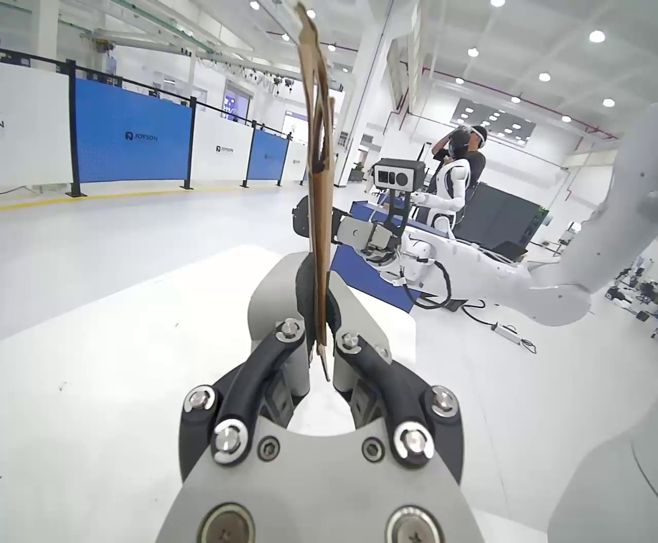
The range from the camera to the surface at [545, 37] is 4.31 m.
The vector from the surface at [109, 251] to the surface at [233, 90] has a length of 6.82 m.
In this image, the depth of the surface at [207, 155] is roughly 3.53 m.
Straight-line distance, the surface at [178, 179] to the surface at [207, 155]: 0.59 m.
